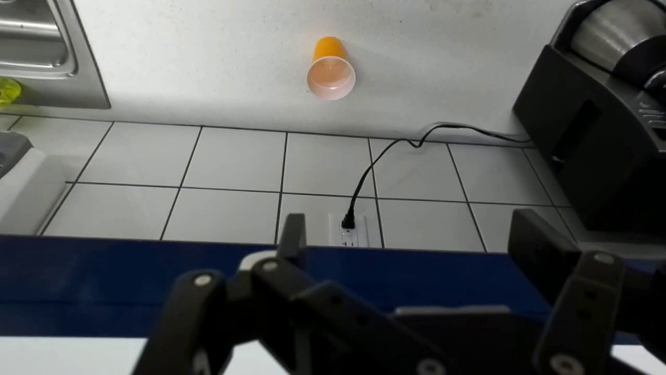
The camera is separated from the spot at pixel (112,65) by 0.793 m.
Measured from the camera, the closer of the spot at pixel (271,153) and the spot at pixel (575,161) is the spot at pixel (575,161).
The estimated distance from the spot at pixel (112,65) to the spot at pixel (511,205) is 0.901 m.
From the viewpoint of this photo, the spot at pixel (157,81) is 0.822 m away.
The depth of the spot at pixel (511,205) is 0.832 m.
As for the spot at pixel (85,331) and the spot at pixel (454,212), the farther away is the spot at pixel (454,212).
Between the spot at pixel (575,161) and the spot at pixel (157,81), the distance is 0.854 m.
